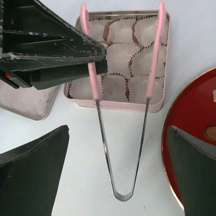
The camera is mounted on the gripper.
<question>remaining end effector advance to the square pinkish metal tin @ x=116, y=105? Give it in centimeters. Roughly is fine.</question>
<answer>12 cm.</answer>
